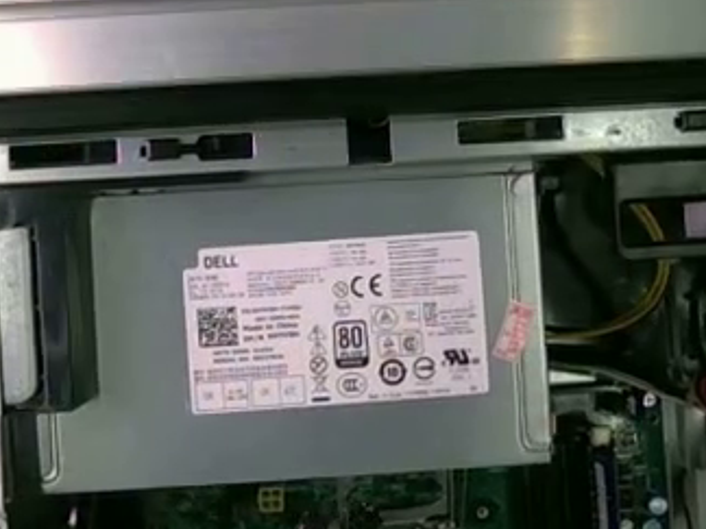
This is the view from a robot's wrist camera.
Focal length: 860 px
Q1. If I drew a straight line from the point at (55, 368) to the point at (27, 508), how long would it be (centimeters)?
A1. 3.9 cm

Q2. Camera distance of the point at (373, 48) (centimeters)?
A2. 38.4 cm

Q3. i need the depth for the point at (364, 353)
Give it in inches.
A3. 8.9 in

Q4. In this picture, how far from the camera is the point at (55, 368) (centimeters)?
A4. 21.0 cm

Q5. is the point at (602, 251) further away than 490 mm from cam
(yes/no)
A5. no

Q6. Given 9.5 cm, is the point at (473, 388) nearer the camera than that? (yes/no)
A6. no

